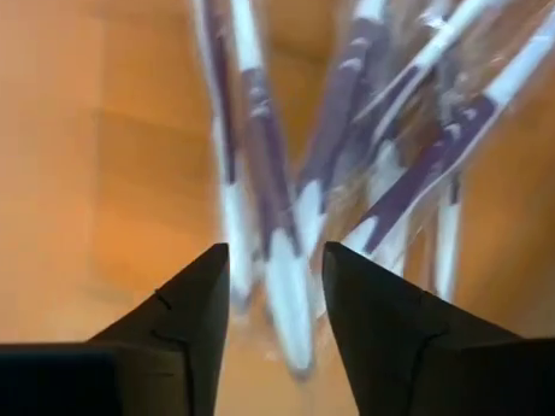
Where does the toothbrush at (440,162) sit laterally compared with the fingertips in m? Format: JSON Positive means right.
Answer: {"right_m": 0.047}
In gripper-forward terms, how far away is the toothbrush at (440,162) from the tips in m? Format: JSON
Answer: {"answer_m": 0.018}
